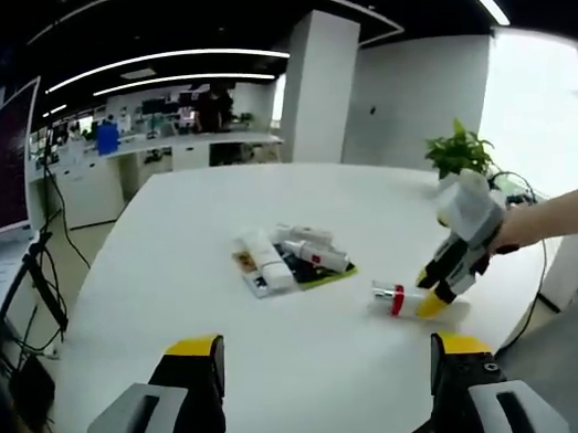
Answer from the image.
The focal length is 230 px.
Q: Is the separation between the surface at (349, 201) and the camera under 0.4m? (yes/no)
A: no
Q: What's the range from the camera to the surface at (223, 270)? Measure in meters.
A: 0.385m.
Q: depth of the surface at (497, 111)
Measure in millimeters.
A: That's 1441mm.
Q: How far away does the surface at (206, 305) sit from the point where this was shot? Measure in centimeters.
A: Estimated at 30.6cm.
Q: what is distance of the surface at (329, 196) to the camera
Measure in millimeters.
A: About 777mm.
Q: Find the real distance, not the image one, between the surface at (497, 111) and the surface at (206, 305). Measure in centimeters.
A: Close to 271.4cm.
